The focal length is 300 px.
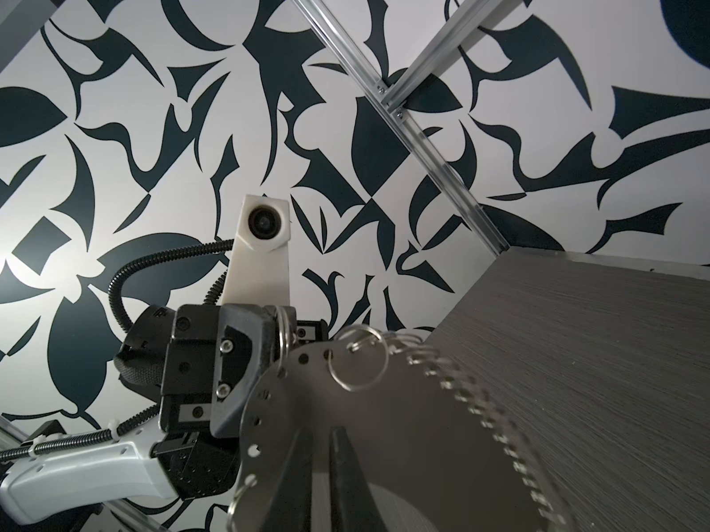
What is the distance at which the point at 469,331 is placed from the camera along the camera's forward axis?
2.018 feet

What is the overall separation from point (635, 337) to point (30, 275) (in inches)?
39.18

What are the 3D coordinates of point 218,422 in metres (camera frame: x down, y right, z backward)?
(0.073, -0.069, -0.140)

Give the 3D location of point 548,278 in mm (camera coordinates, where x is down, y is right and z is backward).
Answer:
(22, 336, -568)

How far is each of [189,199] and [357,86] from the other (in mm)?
423

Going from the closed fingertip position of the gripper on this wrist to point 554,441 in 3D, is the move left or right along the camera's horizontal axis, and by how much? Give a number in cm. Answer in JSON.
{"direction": "right", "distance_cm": 24.8}

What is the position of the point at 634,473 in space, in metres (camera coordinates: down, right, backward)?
(0.190, 0.270, -0.322)

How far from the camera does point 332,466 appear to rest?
0.248ft

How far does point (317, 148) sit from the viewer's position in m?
0.640

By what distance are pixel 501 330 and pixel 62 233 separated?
852mm

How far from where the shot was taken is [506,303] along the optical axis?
1.965 feet

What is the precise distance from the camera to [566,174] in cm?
48.9

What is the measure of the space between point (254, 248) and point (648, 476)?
0.416m

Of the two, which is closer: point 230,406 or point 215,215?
point 230,406

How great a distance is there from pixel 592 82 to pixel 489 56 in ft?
0.415

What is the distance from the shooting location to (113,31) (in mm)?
511

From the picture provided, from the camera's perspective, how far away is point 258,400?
104 mm

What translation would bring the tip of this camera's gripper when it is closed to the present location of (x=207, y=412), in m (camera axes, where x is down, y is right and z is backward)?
(0.029, -0.075, -0.071)

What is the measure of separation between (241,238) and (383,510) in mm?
157

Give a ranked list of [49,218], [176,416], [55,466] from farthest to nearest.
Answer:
[49,218] → [55,466] → [176,416]

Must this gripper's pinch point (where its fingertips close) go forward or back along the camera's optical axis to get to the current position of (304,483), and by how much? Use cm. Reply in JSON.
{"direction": "back", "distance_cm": 2.6}

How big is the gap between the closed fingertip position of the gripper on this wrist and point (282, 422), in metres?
0.016

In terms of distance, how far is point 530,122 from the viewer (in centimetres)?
46.5

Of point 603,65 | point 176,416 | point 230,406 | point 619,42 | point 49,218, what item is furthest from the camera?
point 49,218

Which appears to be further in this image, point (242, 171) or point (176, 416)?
point (242, 171)

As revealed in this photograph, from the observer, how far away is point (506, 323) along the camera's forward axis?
562mm
